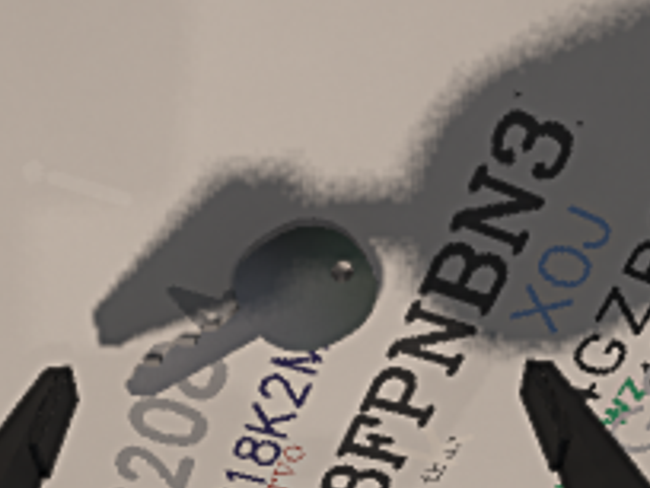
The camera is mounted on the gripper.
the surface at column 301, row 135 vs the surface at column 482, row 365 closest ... surface at column 301, row 135
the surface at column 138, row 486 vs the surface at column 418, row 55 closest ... surface at column 418, row 55
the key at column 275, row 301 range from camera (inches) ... 5.0
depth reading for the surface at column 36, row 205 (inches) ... 4.7
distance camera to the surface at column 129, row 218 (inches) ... 4.8
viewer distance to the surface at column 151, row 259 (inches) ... 4.9
